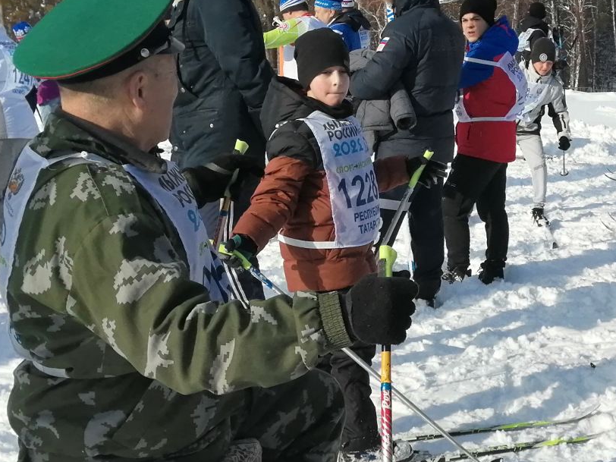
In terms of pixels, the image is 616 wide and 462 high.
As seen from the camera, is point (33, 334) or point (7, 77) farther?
point (7, 77)

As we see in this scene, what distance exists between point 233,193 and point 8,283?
6.77 feet

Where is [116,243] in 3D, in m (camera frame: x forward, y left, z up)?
(2.08, 0.39, -0.03)

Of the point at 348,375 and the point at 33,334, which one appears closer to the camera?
the point at 33,334

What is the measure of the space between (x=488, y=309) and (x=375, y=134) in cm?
139

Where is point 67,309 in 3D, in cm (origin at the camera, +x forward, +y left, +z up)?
(217, 51, -17)

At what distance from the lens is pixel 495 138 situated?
6.63 m

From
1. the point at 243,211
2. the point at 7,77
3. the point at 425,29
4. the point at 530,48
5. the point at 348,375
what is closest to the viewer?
the point at 348,375

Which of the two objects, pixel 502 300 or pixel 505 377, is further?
pixel 502 300

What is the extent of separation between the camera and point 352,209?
13.9 ft

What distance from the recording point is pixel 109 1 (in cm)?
233

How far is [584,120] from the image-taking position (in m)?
16.7

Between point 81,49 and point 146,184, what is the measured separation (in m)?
0.33

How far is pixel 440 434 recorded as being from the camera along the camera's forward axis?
13.4 feet

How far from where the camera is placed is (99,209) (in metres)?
2.12

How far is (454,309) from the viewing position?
20.3 ft

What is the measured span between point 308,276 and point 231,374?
7.75 feet

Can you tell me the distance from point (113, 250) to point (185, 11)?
117 inches

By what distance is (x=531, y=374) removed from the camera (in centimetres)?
494

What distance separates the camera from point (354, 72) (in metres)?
6.12

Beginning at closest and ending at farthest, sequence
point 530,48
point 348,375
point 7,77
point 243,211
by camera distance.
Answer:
1. point 348,375
2. point 243,211
3. point 7,77
4. point 530,48

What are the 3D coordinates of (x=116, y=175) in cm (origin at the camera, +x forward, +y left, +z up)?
(220, 41, 12)

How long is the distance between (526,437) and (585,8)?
3615cm
